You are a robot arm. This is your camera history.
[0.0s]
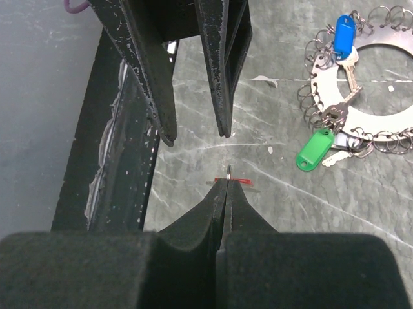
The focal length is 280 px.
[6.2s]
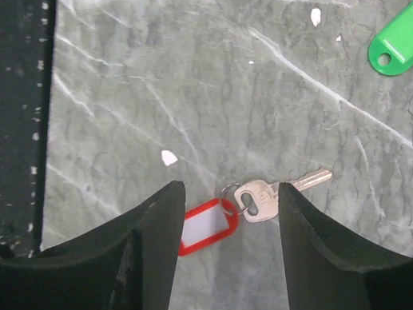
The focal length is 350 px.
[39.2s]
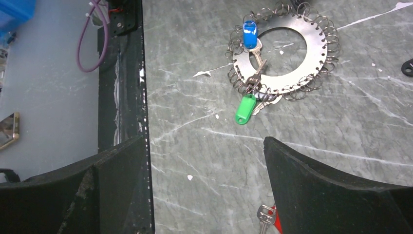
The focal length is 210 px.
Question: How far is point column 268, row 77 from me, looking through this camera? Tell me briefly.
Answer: 32 cm or so.

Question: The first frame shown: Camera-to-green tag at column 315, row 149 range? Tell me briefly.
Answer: Somewhere near 28 cm.

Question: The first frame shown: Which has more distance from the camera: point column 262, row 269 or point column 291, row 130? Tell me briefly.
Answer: Point column 291, row 130 is further.

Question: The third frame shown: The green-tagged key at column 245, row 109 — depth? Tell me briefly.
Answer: It's 32 cm away.

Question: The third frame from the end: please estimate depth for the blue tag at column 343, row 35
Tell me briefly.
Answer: Around 28 cm.

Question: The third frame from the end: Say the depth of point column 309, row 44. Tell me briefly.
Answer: It's roughly 31 cm from the lens.

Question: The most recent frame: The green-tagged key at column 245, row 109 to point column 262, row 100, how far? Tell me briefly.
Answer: Somewhere around 3 cm.

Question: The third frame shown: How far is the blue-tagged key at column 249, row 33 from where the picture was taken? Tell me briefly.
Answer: Its depth is about 33 cm.

